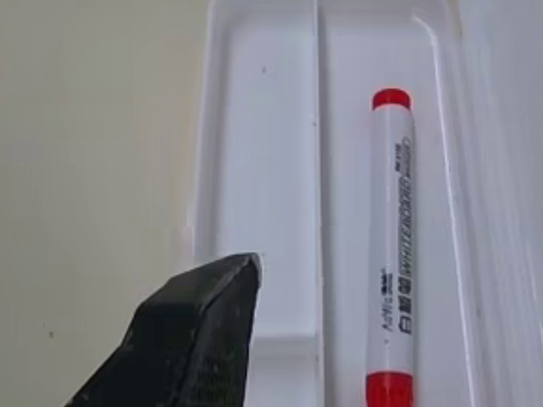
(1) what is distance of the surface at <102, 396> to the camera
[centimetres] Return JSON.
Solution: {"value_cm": 7.0}
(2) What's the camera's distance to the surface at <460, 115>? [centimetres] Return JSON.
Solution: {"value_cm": 25.6}
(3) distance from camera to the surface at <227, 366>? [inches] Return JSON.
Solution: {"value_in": 3.4}
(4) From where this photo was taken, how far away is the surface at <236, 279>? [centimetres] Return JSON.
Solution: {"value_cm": 9.4}
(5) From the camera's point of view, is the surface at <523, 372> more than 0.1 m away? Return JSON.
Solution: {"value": true}
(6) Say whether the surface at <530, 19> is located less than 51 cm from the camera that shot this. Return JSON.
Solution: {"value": true}
